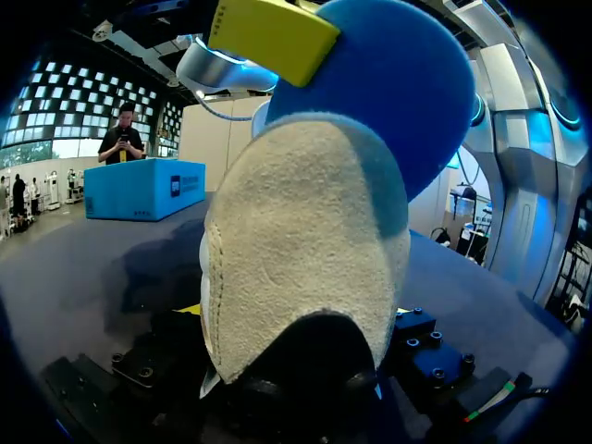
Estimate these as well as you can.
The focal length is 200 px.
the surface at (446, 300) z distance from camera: 0.16 m
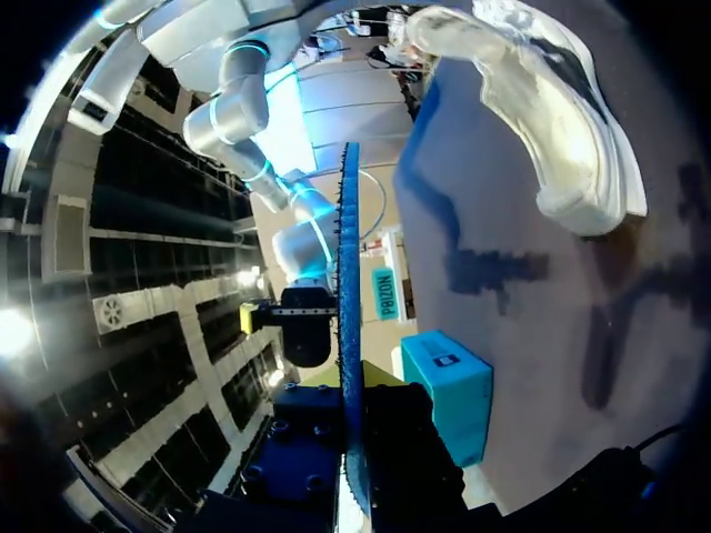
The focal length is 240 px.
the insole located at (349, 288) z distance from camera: 0.09 m
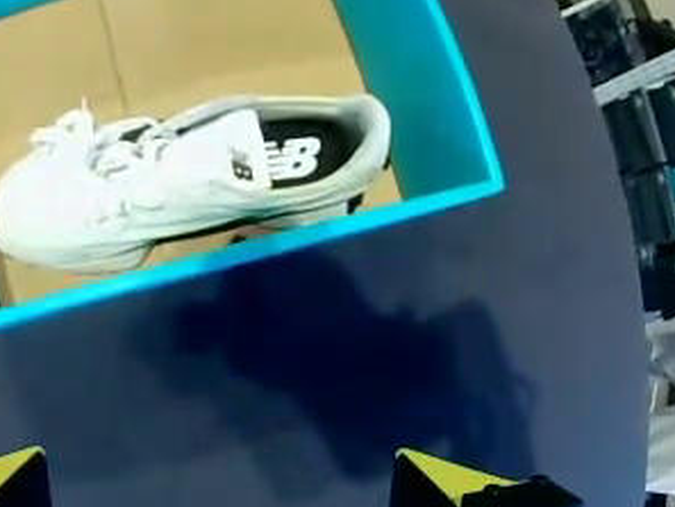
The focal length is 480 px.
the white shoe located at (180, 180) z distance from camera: 0.27 m
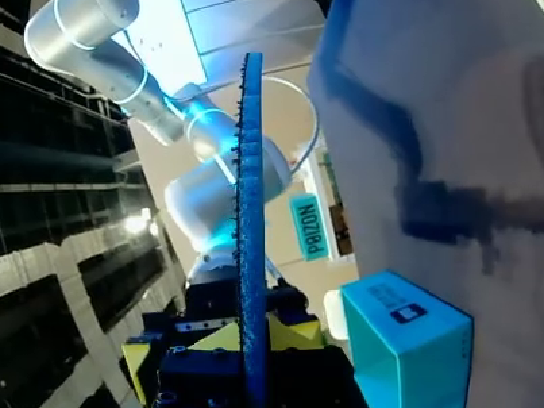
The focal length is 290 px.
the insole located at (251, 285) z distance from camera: 0.08 m
